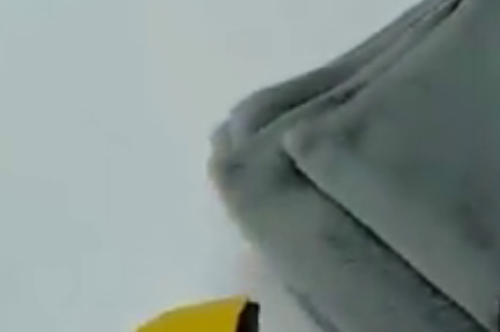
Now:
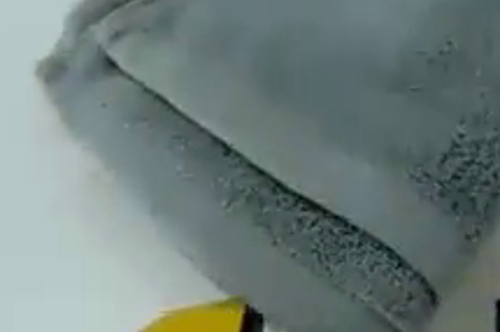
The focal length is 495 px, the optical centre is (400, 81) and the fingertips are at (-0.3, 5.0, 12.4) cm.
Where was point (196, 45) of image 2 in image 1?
[382, 164]
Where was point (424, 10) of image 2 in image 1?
out of view
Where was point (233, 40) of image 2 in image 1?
[416, 162]
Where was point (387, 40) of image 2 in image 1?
out of view
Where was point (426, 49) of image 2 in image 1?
out of view
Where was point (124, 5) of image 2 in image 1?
[304, 110]
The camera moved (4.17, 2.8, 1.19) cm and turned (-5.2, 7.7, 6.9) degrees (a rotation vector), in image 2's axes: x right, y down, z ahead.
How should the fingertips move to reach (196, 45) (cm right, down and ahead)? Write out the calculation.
In image 1: (382, 164)
Lens distortion: too large to triangulate
Depth ≈ 14.5 cm
Right of the camera ≈ -6.4 cm
Down from the camera ≈ -1.1 cm
From the fingertips = (right, down, depth) - fingertips = (-6.4, -1.1, 14.5) - (-0.3, 5.0, 12.4) = (-6.1, -6.1, 2.1) cm
Between the fingers? no
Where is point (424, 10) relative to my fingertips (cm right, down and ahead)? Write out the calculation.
In image 1: out of view, so can't triangulate
Depth ≈ 16.5 cm
Right of the camera = (x - centre x) * depth / focal length = (424 - 400) * 16.5 / 495 = 0.8 cm
Down from the camera = (y - centre y) * depth / focal length = (10 - 81) * 16.5 / 495 = -2.4 cm
From the fingertips = (right, down, depth) - fingertips = (0.8, -2.4, 16.5) - (-0.3, 5.0, 12.4) = (1.1, -7.4, 4.1) cm
Between the fingers? no
